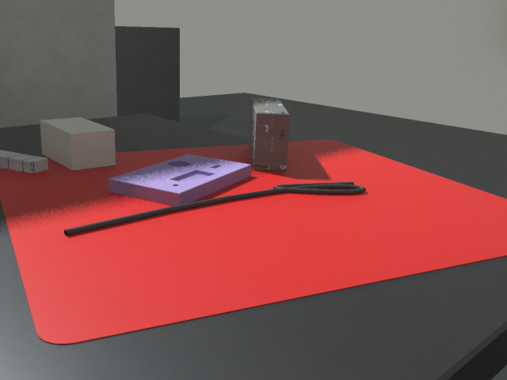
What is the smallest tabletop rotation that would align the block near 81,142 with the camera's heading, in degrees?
40°

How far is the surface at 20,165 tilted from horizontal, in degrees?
89°

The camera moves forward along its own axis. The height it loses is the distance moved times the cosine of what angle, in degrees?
74°

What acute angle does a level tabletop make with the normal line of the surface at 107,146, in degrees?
0°

